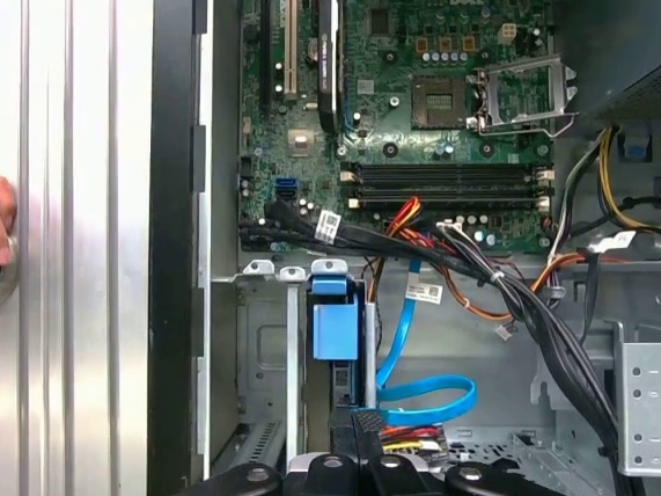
Query: Point to the motherboard.
Result: x=419, y=111
